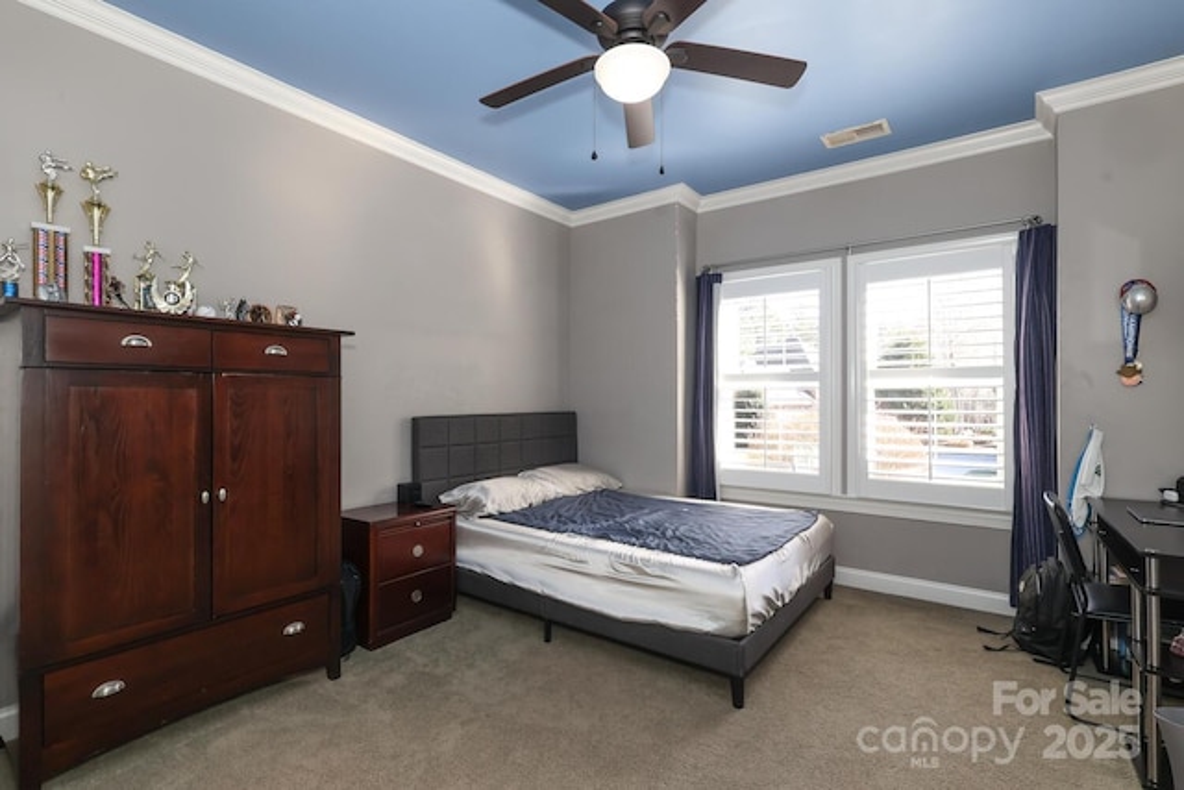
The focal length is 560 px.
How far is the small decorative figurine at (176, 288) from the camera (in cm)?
245.9
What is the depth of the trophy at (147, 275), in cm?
248.8
